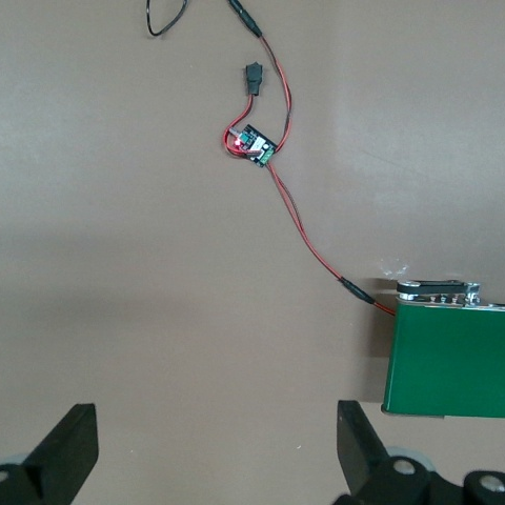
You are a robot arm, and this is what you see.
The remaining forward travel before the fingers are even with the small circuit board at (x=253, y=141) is 38.7 cm.
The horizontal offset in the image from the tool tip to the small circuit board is 2.0 cm right.
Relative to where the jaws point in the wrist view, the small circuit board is 18.0 cm up.
